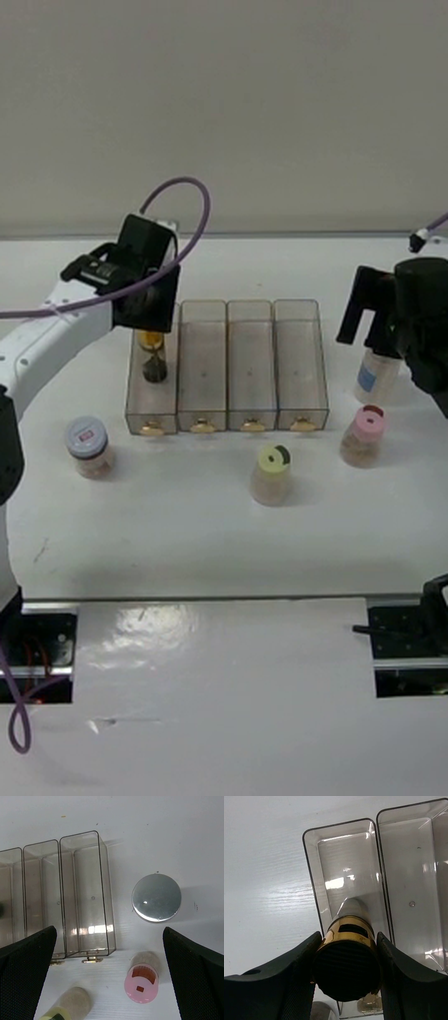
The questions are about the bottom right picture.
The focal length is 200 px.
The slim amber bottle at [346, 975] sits 4.4 cm from the gripper's fingertips.
